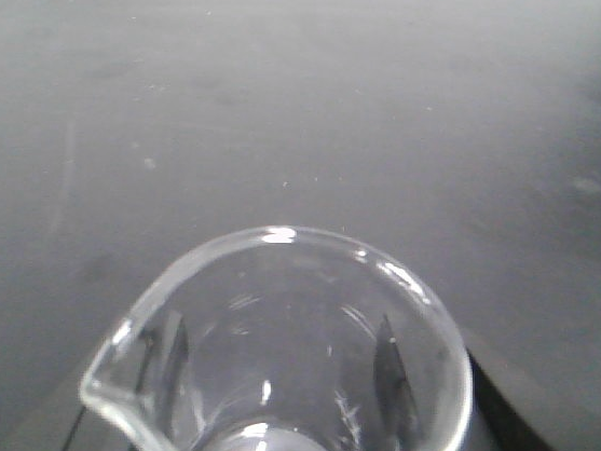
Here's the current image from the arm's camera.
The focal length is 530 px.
Question: What distance separates the spot at pixel x=236, y=271 from the camera? Give it in inches.
Answer: 4.6 in

Question: Which is more close to camera, the spot at pixel x=551, y=401 or the spot at pixel x=544, y=57?
Answer: the spot at pixel x=551, y=401

Question: Range to the spot at pixel x=599, y=424? Give it in inches.
Answer: 2.9 in

Question: From the camera's viewpoint, is the spot at pixel x=359, y=70 closer in than the spot at pixel x=19, y=417?
Answer: no

Question: the depth at the spot at pixel x=299, y=402? Give it in inches.
Answer: 5.2 in

Question: what is distance between the spot at pixel x=599, y=424 and the spot at pixel x=19, y=417
Give it in inches.
Answer: 4.9 in

Question: what is distance between the spot at pixel x=544, y=57 and the spot at pixel x=236, y=271
Give it in inches.
Answer: 11.3 in

